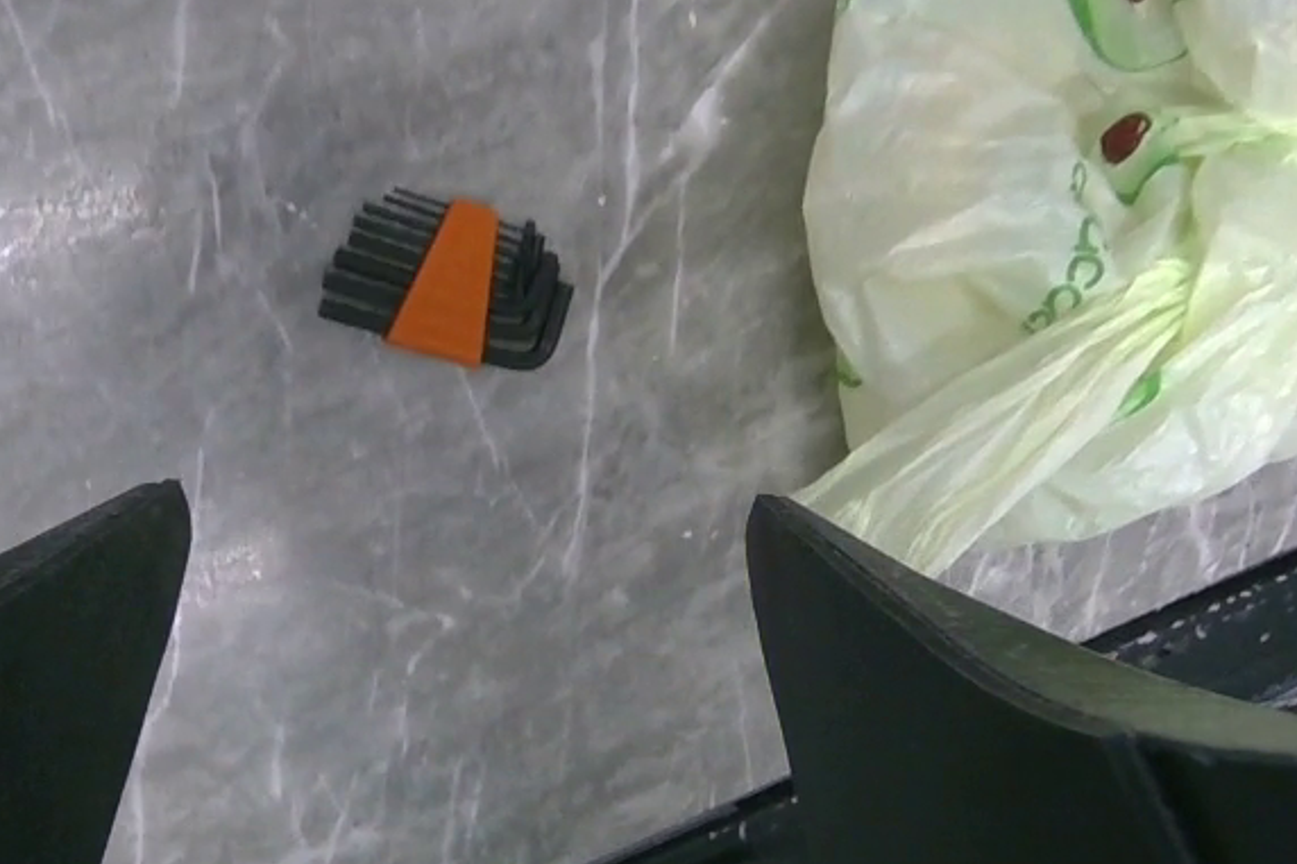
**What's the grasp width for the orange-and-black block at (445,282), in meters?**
I'd estimate 0.050 meters.

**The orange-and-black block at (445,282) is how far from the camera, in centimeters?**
It's 30.8 centimeters away.

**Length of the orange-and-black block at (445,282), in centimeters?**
I make the orange-and-black block at (445,282) about 7.5 centimeters.

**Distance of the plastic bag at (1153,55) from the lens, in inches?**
It's roughly 10.7 inches from the lens.

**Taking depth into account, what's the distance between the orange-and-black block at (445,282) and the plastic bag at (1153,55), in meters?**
About 0.213 meters.

